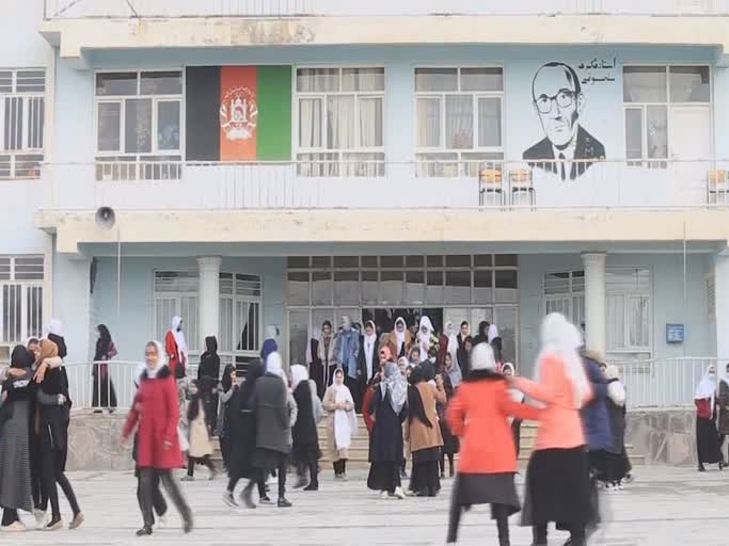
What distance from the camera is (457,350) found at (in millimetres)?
27419

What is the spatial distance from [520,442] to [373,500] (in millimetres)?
6621

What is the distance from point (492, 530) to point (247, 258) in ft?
49.9

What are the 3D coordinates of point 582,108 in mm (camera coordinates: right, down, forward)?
(4032, -3054, 28462)

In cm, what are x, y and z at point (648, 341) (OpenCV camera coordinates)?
(530, 129, 2871)

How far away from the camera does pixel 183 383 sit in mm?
24943

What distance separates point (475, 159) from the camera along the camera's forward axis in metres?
28.3

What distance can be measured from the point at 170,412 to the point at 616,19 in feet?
51.7

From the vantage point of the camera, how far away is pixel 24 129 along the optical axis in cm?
2860

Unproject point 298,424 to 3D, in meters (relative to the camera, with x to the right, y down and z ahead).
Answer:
(-0.89, 2.04, 20.66)

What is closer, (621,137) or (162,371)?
(162,371)

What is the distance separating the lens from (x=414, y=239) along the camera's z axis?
26764mm

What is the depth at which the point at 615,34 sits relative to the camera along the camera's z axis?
90.2ft

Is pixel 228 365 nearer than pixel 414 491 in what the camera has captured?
No

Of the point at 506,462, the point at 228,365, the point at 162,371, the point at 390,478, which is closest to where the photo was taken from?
the point at 506,462

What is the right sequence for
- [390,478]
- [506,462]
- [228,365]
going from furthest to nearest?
[228,365] > [390,478] > [506,462]

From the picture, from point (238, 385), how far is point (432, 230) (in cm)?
553

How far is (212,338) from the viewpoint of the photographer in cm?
2650

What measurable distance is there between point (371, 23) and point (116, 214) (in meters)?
5.67

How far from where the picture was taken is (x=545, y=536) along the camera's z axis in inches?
458

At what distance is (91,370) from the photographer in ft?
88.7

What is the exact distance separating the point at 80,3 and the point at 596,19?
932 cm
